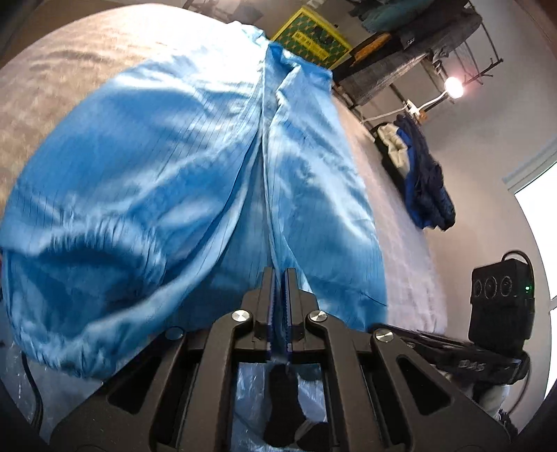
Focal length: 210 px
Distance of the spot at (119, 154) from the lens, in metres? 0.097 m or so.
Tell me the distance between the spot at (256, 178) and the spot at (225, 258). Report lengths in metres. I get 0.070 m.
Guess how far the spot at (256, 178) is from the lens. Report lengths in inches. Maybe 6.5 in.
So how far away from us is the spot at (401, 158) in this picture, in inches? Approximately 19.6 in.
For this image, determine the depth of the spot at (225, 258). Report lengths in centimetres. It's 12.5 cm away.
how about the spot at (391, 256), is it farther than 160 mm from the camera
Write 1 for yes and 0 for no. 1
